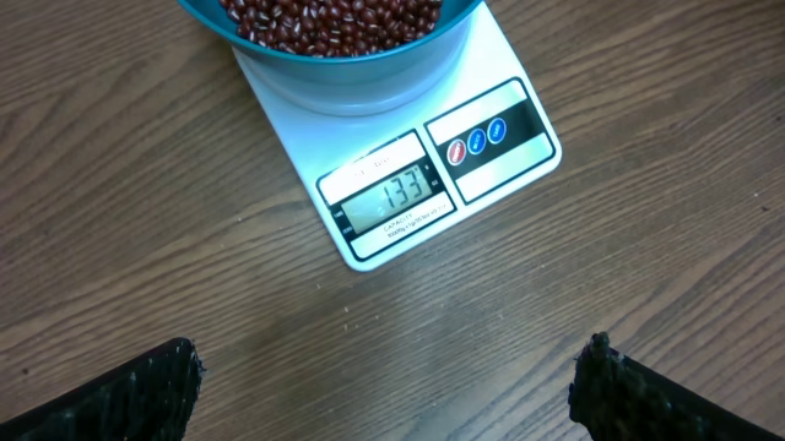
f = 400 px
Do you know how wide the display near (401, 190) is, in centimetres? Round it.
2 centimetres.
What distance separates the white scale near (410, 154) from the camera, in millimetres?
237 millimetres.
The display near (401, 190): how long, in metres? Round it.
0.05 metres.
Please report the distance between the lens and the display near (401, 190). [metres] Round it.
0.24 metres.
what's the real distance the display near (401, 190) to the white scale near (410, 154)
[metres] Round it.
0.02 metres.
